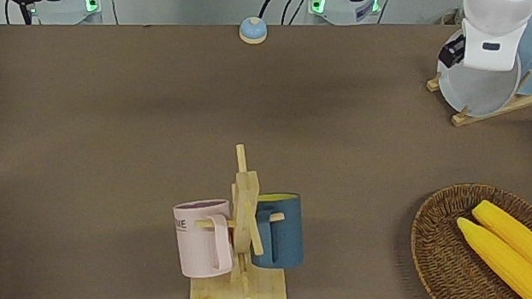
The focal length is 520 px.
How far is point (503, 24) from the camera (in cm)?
69.4
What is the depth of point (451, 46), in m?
0.84
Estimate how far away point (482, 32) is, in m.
0.73
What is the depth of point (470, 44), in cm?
74.3
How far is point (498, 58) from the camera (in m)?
0.73
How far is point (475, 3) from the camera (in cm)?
66.9
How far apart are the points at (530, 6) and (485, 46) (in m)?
0.11
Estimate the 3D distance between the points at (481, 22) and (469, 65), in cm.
6.9
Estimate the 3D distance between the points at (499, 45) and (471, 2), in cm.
9.6
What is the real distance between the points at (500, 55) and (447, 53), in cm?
12.3
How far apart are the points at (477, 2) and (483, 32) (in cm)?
8.7
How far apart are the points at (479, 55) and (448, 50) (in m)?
0.10
